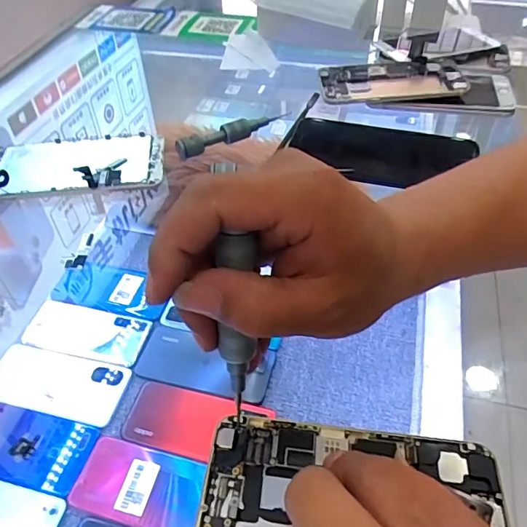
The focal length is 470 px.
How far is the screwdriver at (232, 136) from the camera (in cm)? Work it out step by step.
Edge pixels: (176, 151), (289, 113)
True size across the view ≈ 10.5 cm
Apparent size = √((289 - 176)² + (151 - 113)²) = 119 px
Depth = focal length × true size / apparent size = 470 × 10.5 / 119 = 41.5 cm
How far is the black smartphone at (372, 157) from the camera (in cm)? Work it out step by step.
Edge pixels: (294, 132), (476, 157)
True size across the view ≈ 15.7 cm
Apparent size = √((476 - 294)² + (157 - 132)²) = 184 px
Depth = focal length × true size / apparent size = 470 × 15.7 / 184 = 40.1 cm
